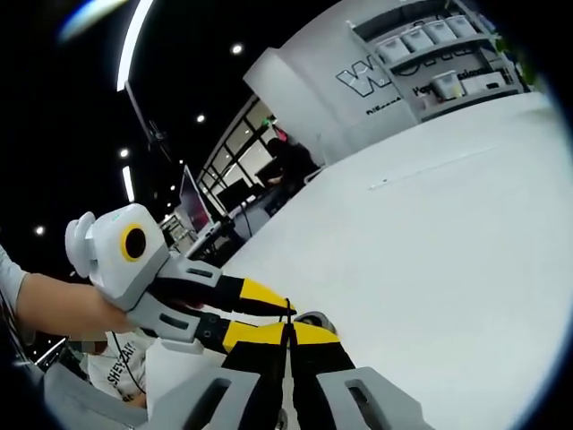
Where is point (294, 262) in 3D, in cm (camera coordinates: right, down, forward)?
(0.9, 5.7, 30.5)

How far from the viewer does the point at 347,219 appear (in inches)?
12.56

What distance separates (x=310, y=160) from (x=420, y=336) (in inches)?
96.25

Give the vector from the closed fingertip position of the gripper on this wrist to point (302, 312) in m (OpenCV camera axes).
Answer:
(0.011, 0.029, 0.064)

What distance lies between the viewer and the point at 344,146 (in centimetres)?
210.8

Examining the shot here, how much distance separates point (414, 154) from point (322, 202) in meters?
0.28

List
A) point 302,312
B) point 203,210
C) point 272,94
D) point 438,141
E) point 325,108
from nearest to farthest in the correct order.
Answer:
point 302,312 → point 438,141 → point 203,210 → point 325,108 → point 272,94

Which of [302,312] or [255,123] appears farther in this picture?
[255,123]

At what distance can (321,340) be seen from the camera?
0.252ft

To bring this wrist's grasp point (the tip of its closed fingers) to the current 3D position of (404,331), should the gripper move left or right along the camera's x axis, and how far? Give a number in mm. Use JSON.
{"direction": "right", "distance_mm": 77}

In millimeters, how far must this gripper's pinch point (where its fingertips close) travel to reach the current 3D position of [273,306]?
23

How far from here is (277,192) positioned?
2241 millimetres

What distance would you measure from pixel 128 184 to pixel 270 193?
2688 millimetres

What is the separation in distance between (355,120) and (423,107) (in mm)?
878

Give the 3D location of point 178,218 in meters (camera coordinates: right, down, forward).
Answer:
(-2.810, -0.249, 4.274)

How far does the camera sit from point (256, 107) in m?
3.15

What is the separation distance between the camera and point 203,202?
0.60m

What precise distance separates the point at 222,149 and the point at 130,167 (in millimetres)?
2313

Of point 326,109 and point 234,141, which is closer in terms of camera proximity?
point 326,109

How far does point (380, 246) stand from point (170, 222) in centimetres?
501.1

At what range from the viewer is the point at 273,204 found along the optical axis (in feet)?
7.27

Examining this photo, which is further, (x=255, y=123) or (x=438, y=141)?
(x=255, y=123)

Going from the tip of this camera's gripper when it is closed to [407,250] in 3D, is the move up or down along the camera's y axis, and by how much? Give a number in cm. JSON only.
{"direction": "up", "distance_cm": 3.9}

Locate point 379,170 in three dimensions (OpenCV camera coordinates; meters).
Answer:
(0.235, -0.148, 0.435)

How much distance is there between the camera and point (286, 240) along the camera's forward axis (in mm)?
423

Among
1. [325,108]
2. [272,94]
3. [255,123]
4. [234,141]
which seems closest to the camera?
[325,108]

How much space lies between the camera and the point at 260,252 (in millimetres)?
469
